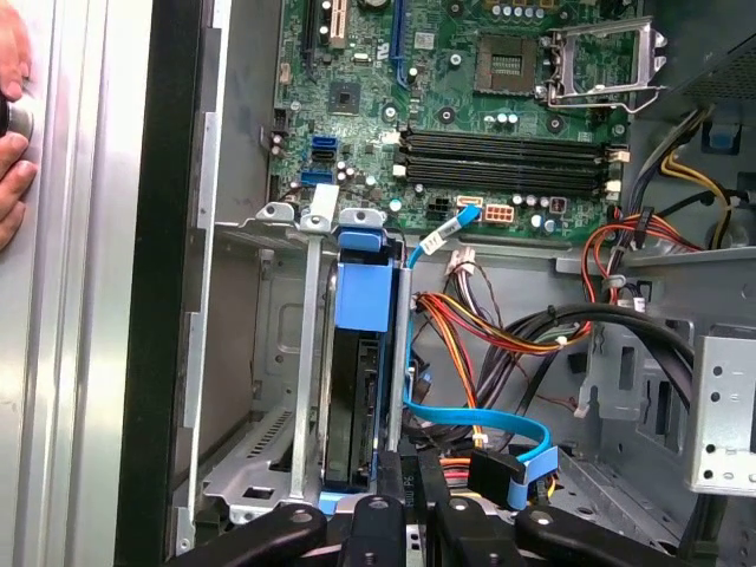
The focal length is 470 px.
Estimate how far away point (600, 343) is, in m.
0.279
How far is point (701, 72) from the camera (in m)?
0.259
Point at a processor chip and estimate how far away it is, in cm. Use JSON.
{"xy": [504, 70], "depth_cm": 31.9}
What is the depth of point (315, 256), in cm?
18.9
